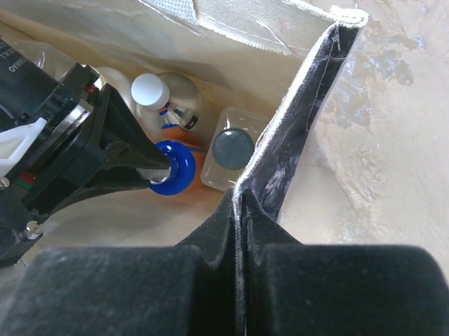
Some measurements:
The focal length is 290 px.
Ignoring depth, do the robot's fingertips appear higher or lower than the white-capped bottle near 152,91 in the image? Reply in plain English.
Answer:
In the image, the robot's fingertips appear lower than the white-capped bottle near 152,91.
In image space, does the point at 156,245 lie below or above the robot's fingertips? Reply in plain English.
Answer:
The point at 156,245 appears below the robot's fingertips in the picture.
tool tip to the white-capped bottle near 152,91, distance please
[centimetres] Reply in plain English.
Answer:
Straight-line range from the fingertips to the white-capped bottle near 152,91: 15.9 cm.
